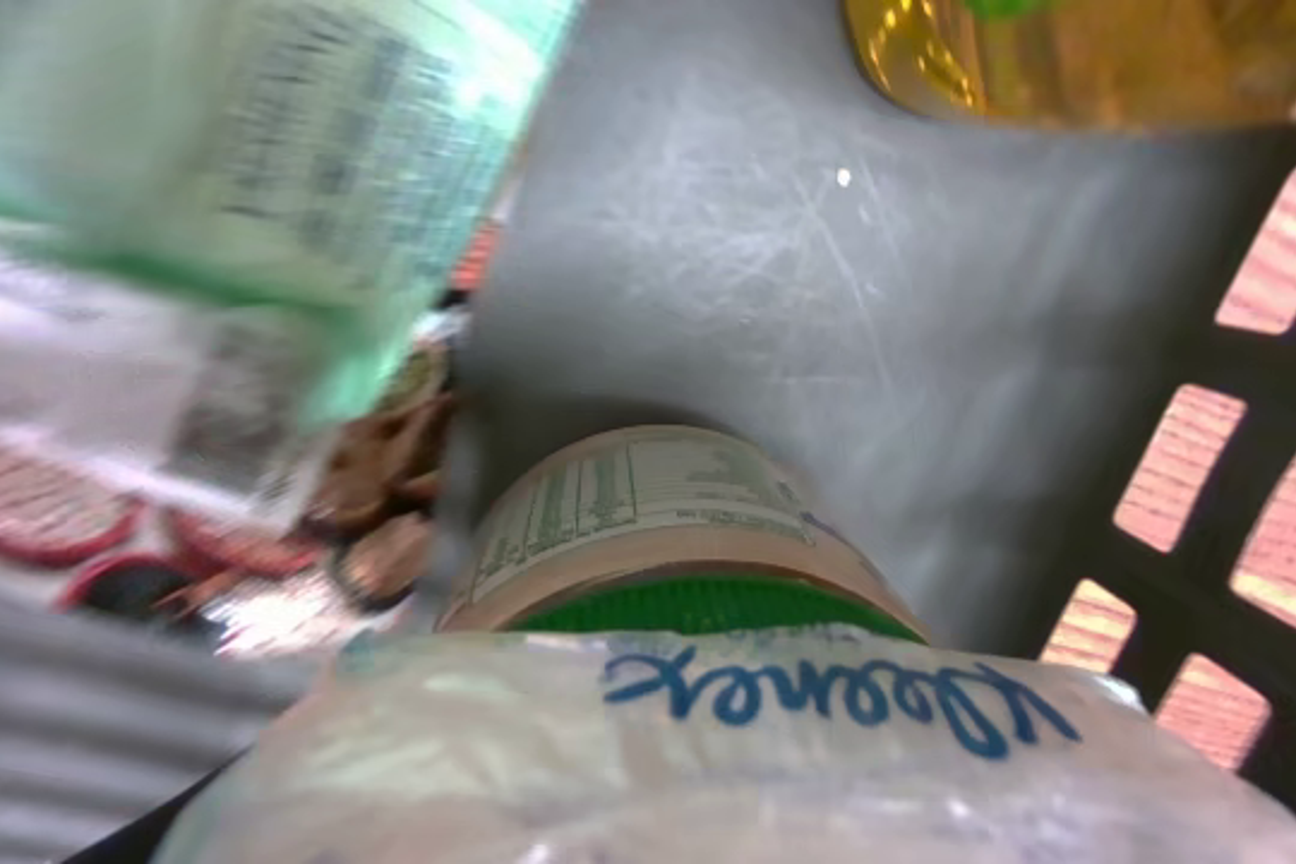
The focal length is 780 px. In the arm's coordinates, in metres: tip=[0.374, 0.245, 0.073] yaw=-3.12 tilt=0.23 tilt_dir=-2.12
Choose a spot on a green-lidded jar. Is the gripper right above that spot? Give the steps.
Green-lidded jar: at (632, 519)
Where the gripper would land: (646, 550)
Offset right in the picture: about -0.006 m
Offset up in the picture: about 0.023 m
Picture right, in the arm's axes = (cos(yaw), sin(yaw)) = (cos(-3.12), sin(-3.12)) = (-1.000, -0.022)
Picture up, in the arm's axes = (-sin(yaw), cos(yaw)) = (0.022, -1.000)
Move = offset right * picture right + offset up * picture up = -0.006 * (-1.000, -0.022) + 0.023 * (0.022, -1.000) = (0.007, -0.023) m
New position = tip + move = (0.374, 0.245) + (0.007, -0.023) = (0.381, 0.222) m
Distance to move = sqrt(0.007^2 + (-0.023)^2) = 0.024 m
Lined up (within 0.02 m)? 0.024 >= 0.02, so no
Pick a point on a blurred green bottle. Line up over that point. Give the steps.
Blurred green bottle: at (274, 166)
Where the gripper would land: (646, 550)
Offset right in the picture: about -0.037 m
Offset up in the picture: about 0.062 m
Picture right, in the arm's axes = (cos(yaw), sin(yaw)) = (cos(-3.12), sin(-3.12)) = (-1.000, -0.022)
Picture up, in the arm's axes = (-sin(yaw), cos(yaw)) = (0.022, -1.000)
Move = offset right * picture right + offset up * picture up = -0.037 * (-1.000, -0.022) + 0.062 * (0.022, -1.000) = (0.038, -0.061) m
New position = tip + move = (0.374, 0.245) + (0.038, -0.061) = (0.412, 0.184) m
Distance to move = sqrt(0.038^2 + (-0.061)^2) = 0.072 m
Lined up before the move (within 0.02 m)? 0.072 >= 0.02, so no
